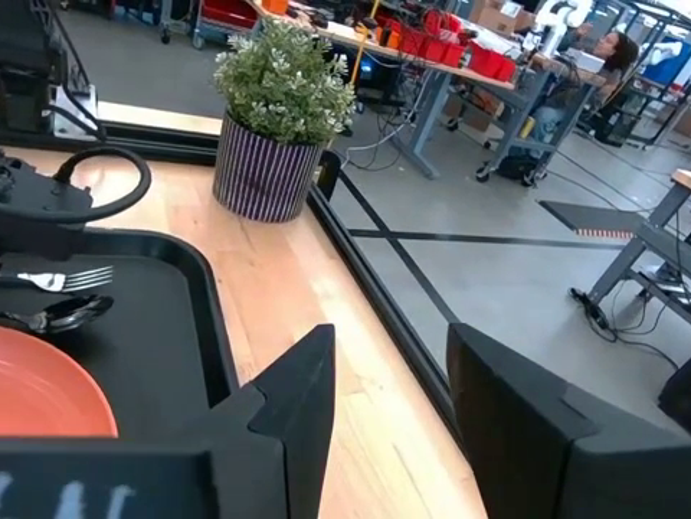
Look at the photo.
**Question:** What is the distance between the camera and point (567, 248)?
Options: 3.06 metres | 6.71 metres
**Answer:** 3.06 metres

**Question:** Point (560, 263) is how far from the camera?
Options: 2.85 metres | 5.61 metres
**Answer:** 2.85 metres

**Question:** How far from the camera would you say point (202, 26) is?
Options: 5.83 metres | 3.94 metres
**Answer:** 3.94 metres

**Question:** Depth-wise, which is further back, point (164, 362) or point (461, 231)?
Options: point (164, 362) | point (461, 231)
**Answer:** point (461, 231)

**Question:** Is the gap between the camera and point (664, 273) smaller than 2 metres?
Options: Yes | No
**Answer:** No

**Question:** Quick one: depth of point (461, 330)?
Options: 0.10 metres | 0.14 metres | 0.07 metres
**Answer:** 0.10 metres

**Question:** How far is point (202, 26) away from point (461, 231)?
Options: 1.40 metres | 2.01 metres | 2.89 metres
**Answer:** 2.89 metres

